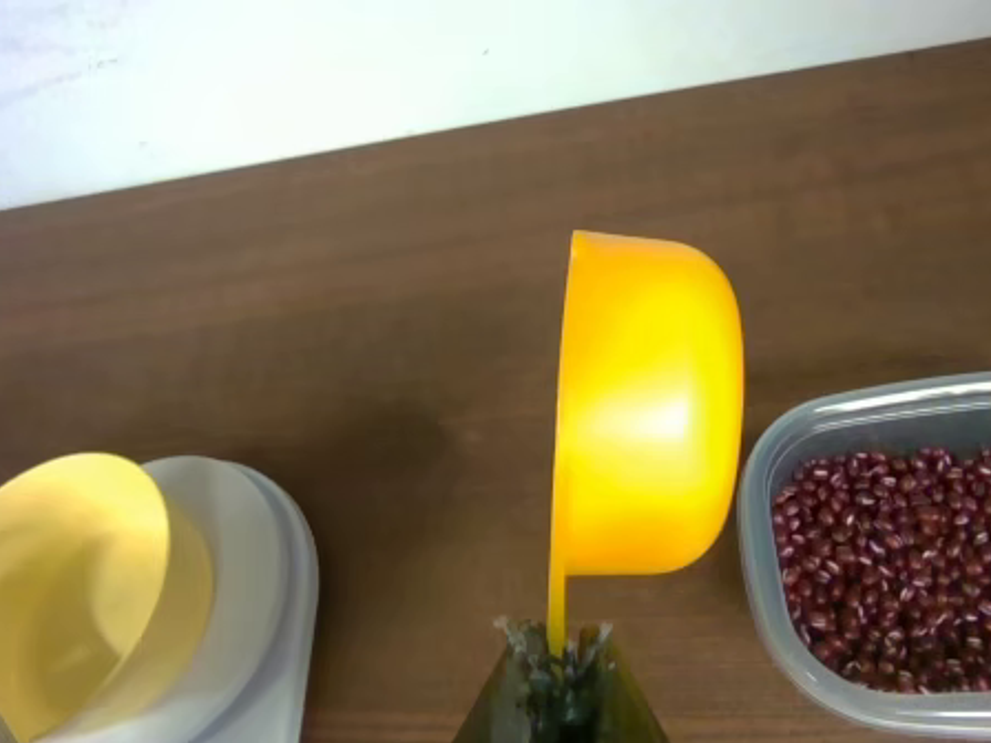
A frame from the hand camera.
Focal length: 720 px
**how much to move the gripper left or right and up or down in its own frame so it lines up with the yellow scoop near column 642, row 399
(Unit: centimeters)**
0.9 to the right / 3.2 up

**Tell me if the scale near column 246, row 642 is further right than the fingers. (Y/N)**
N

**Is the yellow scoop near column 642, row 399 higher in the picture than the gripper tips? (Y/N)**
Y

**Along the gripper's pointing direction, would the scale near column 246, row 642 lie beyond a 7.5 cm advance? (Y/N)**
Y

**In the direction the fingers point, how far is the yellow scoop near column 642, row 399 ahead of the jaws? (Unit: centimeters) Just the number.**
1.3

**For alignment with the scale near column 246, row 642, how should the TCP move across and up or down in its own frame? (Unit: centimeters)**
13.9 to the left / 15.0 down

